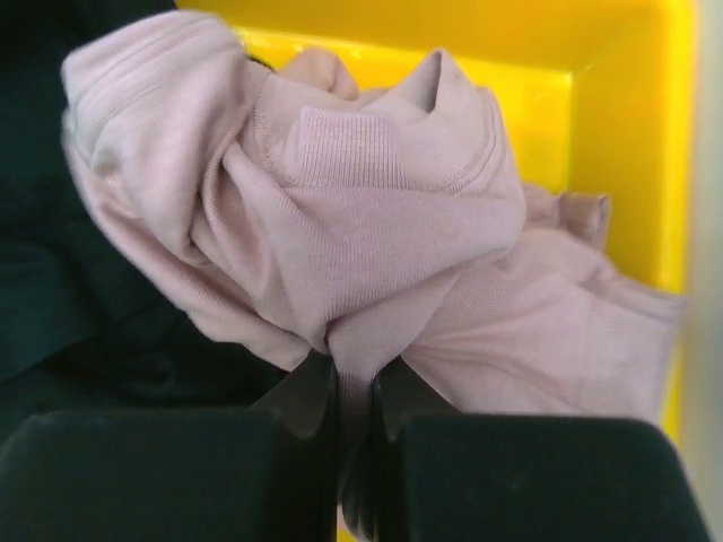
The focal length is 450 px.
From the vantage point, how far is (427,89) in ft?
0.414

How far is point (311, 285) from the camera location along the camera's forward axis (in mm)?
98

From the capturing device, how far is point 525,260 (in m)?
0.151

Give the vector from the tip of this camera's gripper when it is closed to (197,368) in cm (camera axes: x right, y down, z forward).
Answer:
(-6.4, 1.8, 2.6)

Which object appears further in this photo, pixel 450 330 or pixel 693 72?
pixel 693 72

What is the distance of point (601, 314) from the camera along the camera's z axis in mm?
152

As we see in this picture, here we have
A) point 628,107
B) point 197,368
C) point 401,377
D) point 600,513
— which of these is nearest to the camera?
point 600,513

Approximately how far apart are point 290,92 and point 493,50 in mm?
145

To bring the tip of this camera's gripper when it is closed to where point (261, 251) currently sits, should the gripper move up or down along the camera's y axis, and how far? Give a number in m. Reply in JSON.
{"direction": "up", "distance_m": 0.025}

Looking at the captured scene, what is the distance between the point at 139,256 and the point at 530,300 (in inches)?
4.60

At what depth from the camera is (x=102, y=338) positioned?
162 millimetres

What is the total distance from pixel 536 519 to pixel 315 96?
116 mm

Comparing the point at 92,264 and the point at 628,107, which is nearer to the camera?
the point at 92,264

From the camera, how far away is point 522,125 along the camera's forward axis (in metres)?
0.238

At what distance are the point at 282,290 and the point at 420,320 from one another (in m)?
0.034

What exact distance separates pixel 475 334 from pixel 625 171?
129mm

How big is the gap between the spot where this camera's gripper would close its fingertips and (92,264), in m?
0.101

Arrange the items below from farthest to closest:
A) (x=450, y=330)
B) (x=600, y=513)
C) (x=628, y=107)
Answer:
(x=628, y=107)
(x=450, y=330)
(x=600, y=513)

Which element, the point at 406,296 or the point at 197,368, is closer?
the point at 406,296

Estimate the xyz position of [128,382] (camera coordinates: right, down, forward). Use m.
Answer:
(-0.088, 0.040, 0.166)

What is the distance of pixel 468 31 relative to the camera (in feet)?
0.677

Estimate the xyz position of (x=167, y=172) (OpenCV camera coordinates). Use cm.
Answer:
(-4.6, -2.5, 10.4)

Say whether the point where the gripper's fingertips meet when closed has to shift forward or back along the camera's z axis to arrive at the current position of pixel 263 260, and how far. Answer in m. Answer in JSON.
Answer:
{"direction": "back", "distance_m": 0.041}

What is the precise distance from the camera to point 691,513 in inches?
1.14

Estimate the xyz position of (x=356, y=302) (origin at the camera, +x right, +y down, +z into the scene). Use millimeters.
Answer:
(-1, 6, 97)

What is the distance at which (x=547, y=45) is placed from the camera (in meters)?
0.213

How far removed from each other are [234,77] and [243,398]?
123 mm
